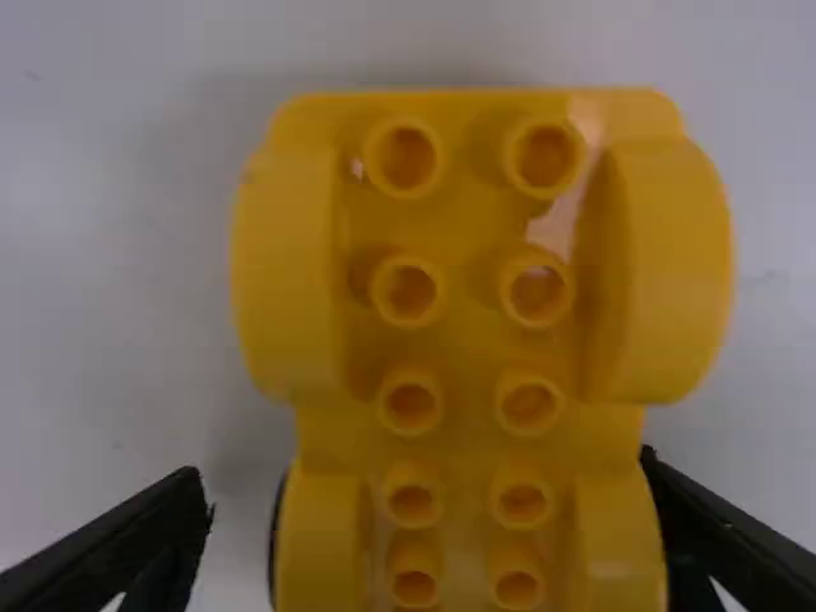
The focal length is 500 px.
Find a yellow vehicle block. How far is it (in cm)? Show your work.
Position in the image: (467, 254)
Edge pixels: (242, 349), (718, 349)
Span in pixels = 718 - 242 = 476 px
Real span ≈ 5.7 cm
Depth = focal length · real span / span in pixels = 500 · 5.7 / 476 = 6.0 cm
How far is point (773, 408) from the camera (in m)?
0.10
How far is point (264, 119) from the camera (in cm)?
7.9
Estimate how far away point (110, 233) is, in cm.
8.6
